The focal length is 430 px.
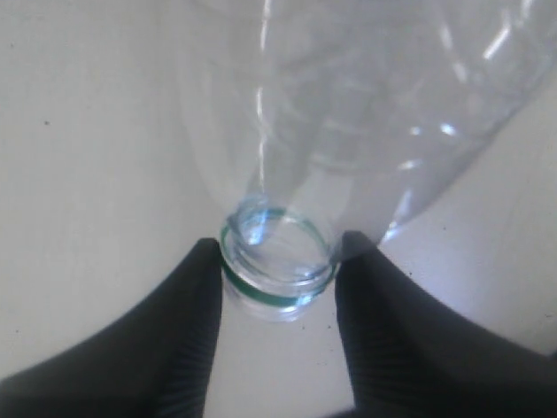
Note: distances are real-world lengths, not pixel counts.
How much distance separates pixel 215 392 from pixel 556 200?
19.2 centimetres

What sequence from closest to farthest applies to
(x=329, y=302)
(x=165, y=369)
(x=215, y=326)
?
(x=165, y=369) → (x=215, y=326) → (x=329, y=302)

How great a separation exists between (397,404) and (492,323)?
158 mm

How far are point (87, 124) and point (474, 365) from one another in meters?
0.121

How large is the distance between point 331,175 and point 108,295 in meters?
0.109

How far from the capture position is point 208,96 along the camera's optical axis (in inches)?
5.29

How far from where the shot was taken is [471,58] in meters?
0.130

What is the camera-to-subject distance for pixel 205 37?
0.395ft

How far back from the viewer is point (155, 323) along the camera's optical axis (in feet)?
0.268

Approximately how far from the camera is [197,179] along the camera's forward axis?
149 mm

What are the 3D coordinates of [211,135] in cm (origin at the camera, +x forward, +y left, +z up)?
(14.3, 2.2, 2.4)

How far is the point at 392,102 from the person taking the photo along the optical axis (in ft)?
0.452

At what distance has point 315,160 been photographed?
15.1 cm

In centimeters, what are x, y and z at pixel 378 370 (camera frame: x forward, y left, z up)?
(9.1, -2.0, -3.3)

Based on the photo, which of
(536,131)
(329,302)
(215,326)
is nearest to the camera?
(215,326)

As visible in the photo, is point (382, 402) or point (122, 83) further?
point (122, 83)

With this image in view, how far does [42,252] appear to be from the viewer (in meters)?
0.170

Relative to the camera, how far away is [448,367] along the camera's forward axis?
0.059 meters

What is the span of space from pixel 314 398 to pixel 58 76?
21.2 centimetres

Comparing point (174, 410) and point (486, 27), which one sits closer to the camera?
point (174, 410)

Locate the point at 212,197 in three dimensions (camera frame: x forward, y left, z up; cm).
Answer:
(15.5, 2.3, 0.4)

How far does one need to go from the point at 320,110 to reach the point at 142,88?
2.16 inches

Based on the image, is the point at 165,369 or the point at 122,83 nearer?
the point at 165,369
